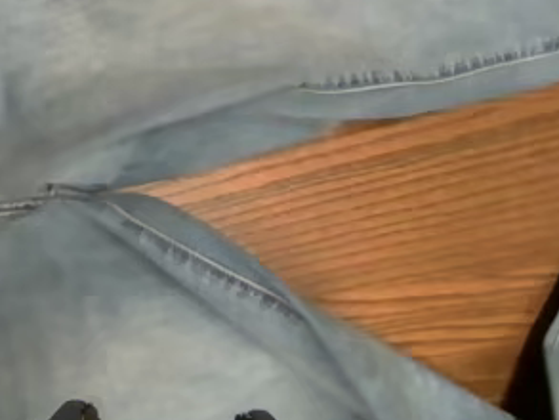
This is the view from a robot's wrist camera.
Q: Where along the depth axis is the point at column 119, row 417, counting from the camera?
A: 14.7in.
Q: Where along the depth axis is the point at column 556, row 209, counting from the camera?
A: 19.6in.
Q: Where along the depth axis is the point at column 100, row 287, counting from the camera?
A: 14.7in.
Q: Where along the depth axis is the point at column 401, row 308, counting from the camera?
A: 17.6in.
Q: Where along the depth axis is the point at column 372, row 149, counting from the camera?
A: 17.6in.
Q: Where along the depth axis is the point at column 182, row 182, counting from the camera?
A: 15.6in.
